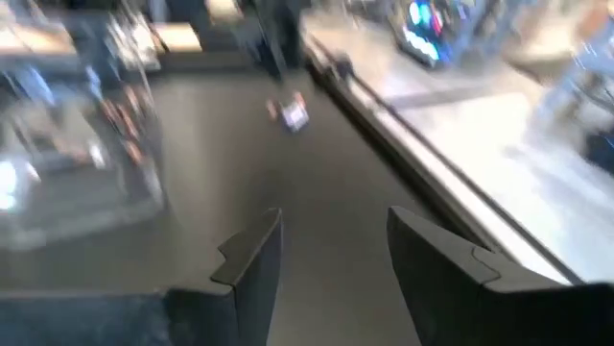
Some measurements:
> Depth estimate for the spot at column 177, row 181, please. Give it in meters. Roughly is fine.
0.36 meters
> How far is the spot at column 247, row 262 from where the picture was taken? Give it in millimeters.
69 millimeters
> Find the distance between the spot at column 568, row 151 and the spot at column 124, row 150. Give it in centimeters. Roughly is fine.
297 centimeters
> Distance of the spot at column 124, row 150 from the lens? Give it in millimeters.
380 millimeters
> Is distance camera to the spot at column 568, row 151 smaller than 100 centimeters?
nope
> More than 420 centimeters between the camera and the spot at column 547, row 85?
nope
